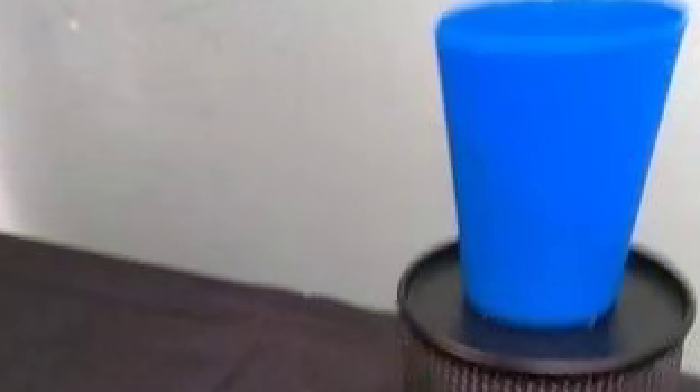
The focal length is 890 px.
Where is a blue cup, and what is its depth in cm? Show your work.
Position in the image: (555, 81)
Endpoints: (452, 161), (649, 161)
Apparent size = 649 - 452 = 197 px
True size ≈ 5.0 cm
Distance from the camera = focal length * true size / apparent size = 890 * 5.0 / 197 = 22.6 cm
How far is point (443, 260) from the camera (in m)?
0.293
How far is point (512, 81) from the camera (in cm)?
21.3
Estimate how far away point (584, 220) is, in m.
0.229
